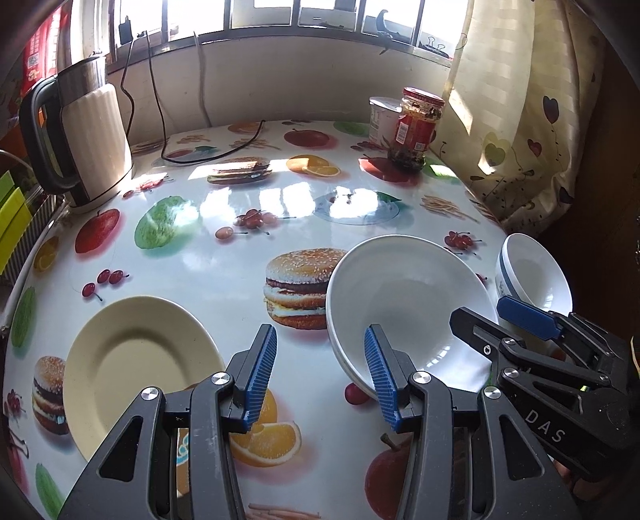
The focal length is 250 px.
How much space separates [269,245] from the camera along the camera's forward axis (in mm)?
236

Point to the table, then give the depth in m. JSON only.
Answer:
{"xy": [248, 256], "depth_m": 0.225}

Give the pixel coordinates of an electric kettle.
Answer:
[88, 132]

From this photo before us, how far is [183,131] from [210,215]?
36.8 cm

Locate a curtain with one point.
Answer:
(528,108)

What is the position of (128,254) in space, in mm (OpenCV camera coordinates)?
(-209, -15, 211)

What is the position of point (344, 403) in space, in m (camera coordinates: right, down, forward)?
(0.019, 0.095, 0.155)

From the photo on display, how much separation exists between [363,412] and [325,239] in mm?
165

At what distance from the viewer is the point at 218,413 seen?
0.06 meters

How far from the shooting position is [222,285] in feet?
0.67

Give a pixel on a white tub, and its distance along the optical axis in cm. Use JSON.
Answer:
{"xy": [380, 116], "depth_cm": 36.2}

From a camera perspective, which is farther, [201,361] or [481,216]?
[481,216]

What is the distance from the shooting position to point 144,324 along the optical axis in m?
0.14

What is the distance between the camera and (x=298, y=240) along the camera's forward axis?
243mm

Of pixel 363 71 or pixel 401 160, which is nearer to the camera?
pixel 401 160

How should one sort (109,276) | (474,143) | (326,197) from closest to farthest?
(109,276)
(326,197)
(474,143)

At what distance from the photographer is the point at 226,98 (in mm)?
413

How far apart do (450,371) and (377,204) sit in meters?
0.22

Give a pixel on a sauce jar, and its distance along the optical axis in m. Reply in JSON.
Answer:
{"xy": [416, 128], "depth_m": 0.298}

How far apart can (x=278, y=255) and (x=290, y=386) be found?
0.12m

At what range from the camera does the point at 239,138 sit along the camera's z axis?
391mm

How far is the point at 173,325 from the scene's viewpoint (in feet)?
0.48
